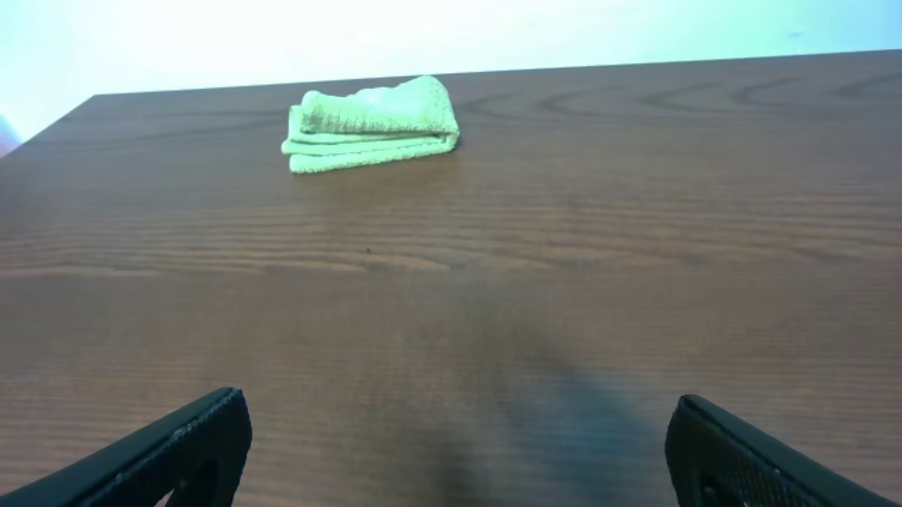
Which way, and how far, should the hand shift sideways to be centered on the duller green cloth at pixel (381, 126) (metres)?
0.069 m left
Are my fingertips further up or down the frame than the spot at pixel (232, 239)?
Down
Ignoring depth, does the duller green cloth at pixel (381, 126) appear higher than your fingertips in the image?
Yes
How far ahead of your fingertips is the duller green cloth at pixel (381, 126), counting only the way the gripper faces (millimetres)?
About 367 mm
